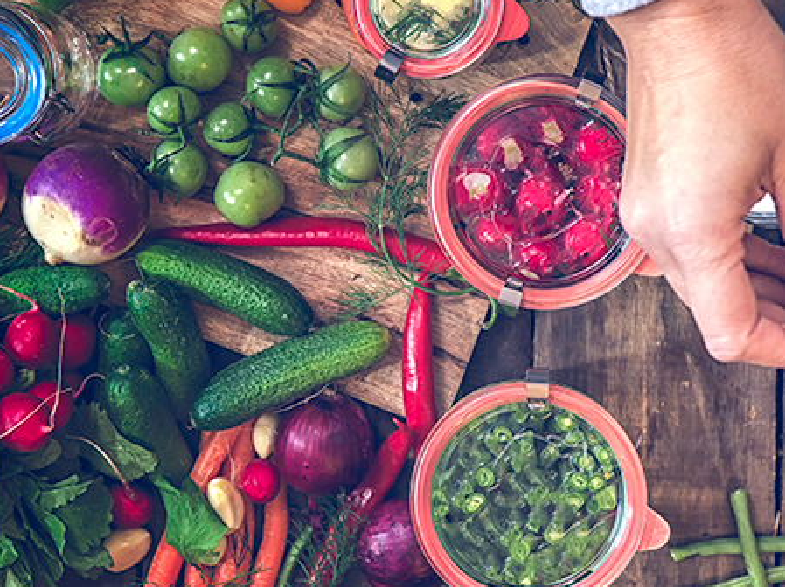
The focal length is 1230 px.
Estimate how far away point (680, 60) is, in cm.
44.0
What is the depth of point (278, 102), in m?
0.572
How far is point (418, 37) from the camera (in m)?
0.572
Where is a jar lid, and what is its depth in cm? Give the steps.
Pixel: (600, 521)
Edge pixels: (423, 442), (658, 547)
Span in the image = sqrt((658 - 423)^2 + (547 - 442)^2) = 257 px
Real span ≈ 12.2 cm
Distance from the camera = focal length * real span / span in the image = 1230 * 12.2 / 257 = 58.4 cm
